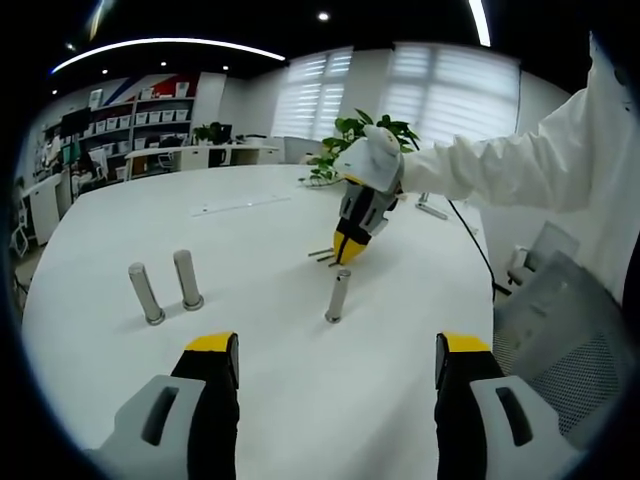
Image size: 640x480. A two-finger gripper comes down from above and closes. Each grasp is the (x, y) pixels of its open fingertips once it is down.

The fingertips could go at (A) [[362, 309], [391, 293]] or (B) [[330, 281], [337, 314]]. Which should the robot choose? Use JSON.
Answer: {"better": "B", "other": "misses"}

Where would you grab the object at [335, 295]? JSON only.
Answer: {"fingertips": [[319, 304], [355, 289]]}

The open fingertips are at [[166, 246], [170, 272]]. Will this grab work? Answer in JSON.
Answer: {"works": false, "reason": "misses"}

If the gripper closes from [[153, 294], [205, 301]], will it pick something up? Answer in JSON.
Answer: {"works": false, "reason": "misses"}

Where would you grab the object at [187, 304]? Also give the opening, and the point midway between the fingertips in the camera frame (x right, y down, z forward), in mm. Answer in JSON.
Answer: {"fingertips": [[176, 274], [199, 283]], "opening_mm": 34, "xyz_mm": [-152, 35, 179]}

